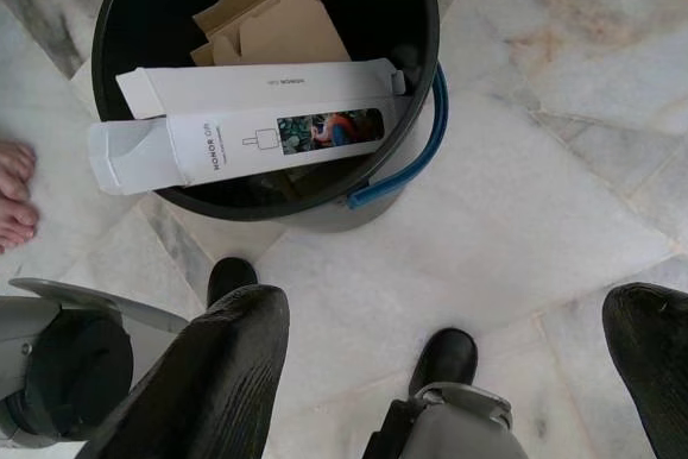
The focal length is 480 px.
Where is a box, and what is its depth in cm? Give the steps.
Location: (251, 123)
Opposite edges: (245, 66), (249, 175)
Size in pixels = √((249 − 245)² + (175 − 66)²) = 109 px
True size ≈ 10.4 cm
Depth = focal length × true size ÷ size in pixels = 480 × 10.4 ÷ 109 = 45.8 cm
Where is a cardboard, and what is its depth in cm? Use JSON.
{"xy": [272, 20], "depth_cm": 47.2}
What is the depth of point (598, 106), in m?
0.604
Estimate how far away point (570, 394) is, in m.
0.593
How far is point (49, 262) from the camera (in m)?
0.714
